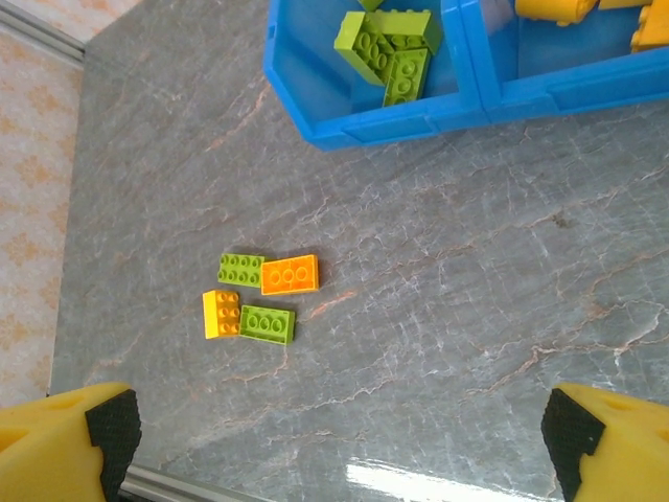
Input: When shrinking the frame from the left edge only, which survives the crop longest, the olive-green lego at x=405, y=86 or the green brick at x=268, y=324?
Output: the olive-green lego
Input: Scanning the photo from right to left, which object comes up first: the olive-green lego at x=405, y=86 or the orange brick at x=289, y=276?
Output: the olive-green lego
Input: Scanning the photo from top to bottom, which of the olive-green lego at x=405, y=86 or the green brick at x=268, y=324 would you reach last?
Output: the green brick
